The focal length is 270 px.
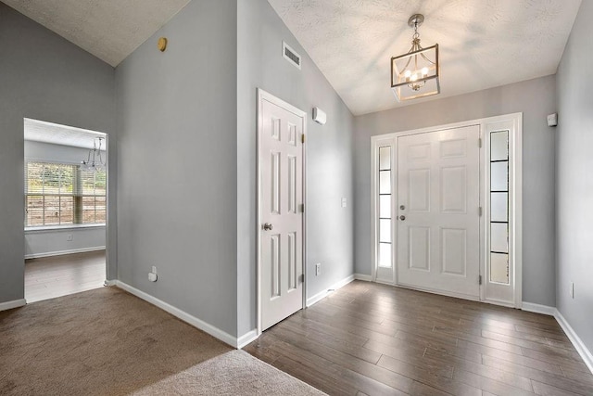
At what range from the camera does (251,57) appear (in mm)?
2373

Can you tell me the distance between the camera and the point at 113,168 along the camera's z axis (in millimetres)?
3908

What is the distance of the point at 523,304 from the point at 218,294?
10.8ft

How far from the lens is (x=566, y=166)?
2.47 m

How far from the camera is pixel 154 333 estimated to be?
246cm

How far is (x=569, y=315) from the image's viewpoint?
2.40 m

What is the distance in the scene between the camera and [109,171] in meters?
3.88

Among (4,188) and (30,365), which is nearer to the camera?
(30,365)

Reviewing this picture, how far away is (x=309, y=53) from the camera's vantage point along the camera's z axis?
313 cm

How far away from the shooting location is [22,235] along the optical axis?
323cm

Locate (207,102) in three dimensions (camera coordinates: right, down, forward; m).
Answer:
(-0.84, -0.90, 2.52)

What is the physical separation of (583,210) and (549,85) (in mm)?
1602

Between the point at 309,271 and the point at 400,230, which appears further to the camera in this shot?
the point at 400,230

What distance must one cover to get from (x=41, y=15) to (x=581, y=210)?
229 inches

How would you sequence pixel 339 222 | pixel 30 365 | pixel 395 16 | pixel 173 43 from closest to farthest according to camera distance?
pixel 30 365 < pixel 395 16 < pixel 173 43 < pixel 339 222

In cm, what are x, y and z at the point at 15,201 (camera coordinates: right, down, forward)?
(-335, 4, 318)

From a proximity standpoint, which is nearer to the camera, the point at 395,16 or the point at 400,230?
the point at 395,16

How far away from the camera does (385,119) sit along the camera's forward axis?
155 inches

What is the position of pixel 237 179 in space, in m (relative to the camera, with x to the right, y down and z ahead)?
(-0.49, -0.16, 2.23)

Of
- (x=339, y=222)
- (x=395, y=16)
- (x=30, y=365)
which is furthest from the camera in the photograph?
(x=339, y=222)

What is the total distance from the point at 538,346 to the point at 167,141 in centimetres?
402

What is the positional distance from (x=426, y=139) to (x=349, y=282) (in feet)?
7.51

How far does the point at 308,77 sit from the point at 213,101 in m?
1.26
